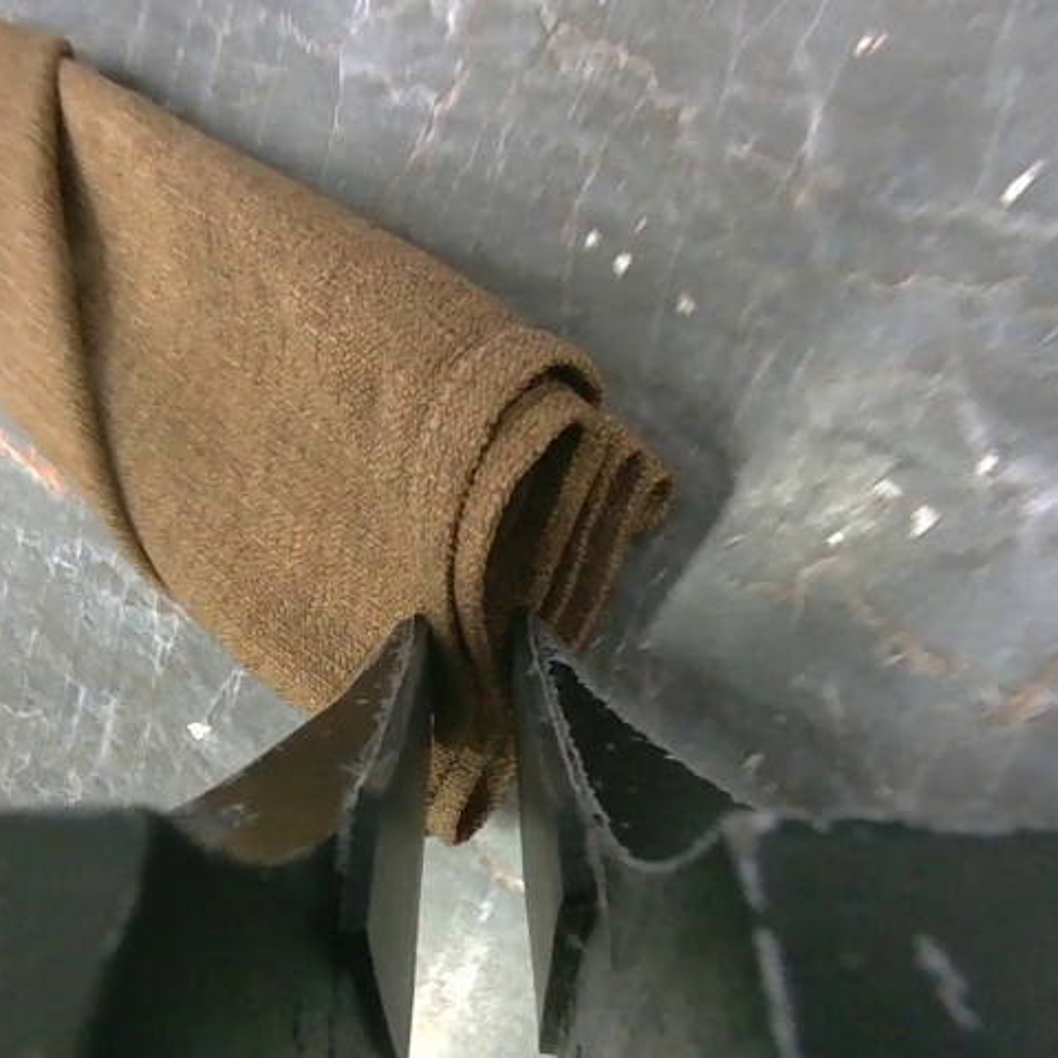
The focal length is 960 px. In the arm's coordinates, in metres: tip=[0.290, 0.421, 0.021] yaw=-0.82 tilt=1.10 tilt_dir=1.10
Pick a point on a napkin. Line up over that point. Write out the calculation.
Napkin: pixel (281, 419)
Spot straight below the gripper: (472, 639)
Error right in the image ≈ -0.040 m
Error up in the image ≈ 0.039 m
Image right, in the arm's axes = (cos(yaw), sin(yaw)) = (cos(-0.82), sin(-0.82)) = (0.682, -0.731)
Image up, in the arm's axes = (-sin(yaw), cos(yaw)) = (0.731, 0.682)
Move = error right × image right + error up × image up = -0.040 × (0.682, -0.731) + 0.039 × (0.731, 0.682) = (0.001, 0.056) m
Target = tip + move = (0.290, 0.421) + (0.001, 0.056) = (0.291, 0.477) m
Distance to move = √(0.001² + 0.056²) = 0.056 m
Already lined up (within 0.02 m)? 0.056 ≥ 0.02, so no
